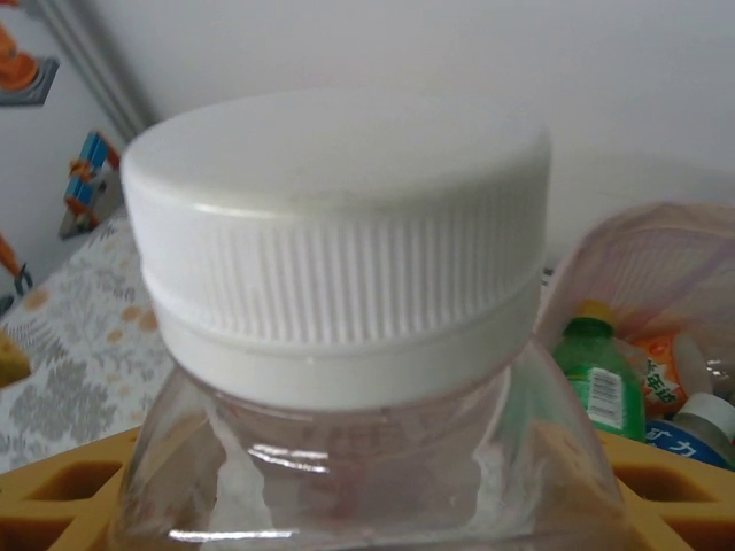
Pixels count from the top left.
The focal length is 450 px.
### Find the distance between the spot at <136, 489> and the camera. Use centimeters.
Close to 6.4 centimeters.

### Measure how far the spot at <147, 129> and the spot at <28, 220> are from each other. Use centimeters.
Roughly 27.0 centimeters.

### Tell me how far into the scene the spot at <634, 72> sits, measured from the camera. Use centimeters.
Close to 40.6 centimeters.

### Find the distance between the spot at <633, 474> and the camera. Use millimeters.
The depth is 71 millimeters.

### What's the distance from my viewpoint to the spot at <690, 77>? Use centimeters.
About 38.8 centimeters from the camera.

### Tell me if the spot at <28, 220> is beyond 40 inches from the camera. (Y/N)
N

